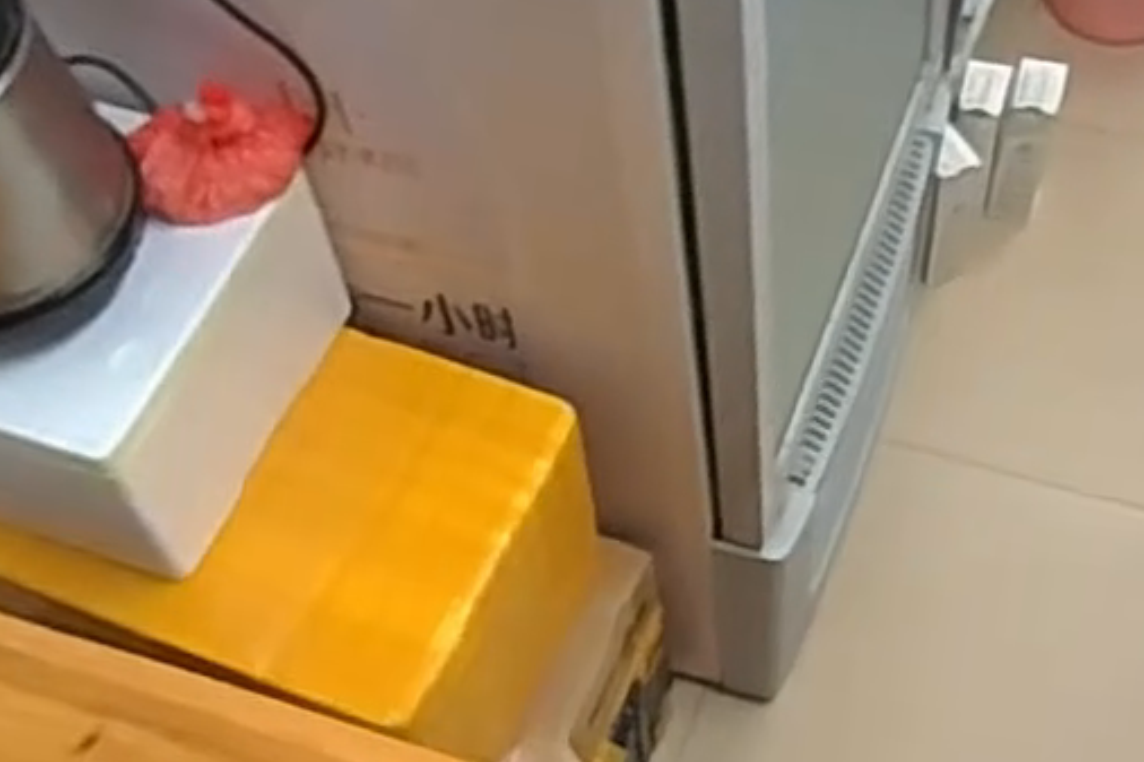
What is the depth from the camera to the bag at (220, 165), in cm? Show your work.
Edge pixels: (128, 137), (312, 137)
Real span across the view ~ 12.7 cm
Span in the image = 312 - 128 = 184 px
Focal length ~ 1470 px
Depth = focal length * real span / span in the image = 1470 * 12.7 / 184 = 101.5 cm
